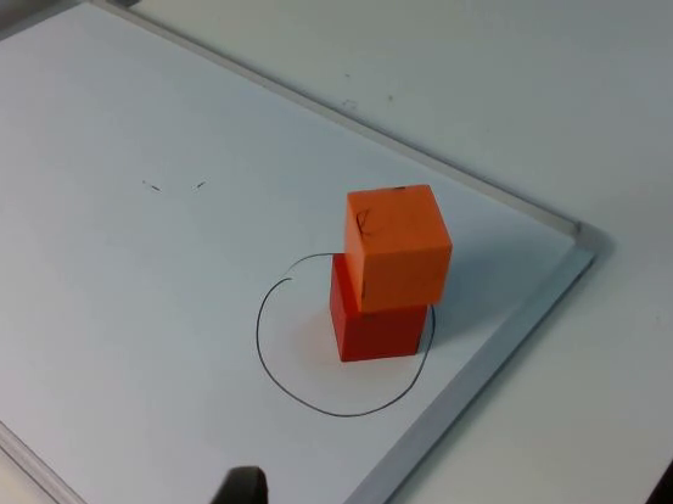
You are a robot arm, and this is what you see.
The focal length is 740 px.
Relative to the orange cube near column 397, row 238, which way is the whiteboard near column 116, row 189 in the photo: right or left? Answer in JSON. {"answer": "left"}
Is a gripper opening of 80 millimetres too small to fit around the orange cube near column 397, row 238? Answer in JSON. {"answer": false}
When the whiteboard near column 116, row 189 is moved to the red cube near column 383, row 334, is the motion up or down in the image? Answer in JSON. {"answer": "down"}
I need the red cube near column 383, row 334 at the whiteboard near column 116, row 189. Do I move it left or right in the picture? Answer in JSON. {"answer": "left"}
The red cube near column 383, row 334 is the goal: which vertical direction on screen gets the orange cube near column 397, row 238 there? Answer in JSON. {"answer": "down"}
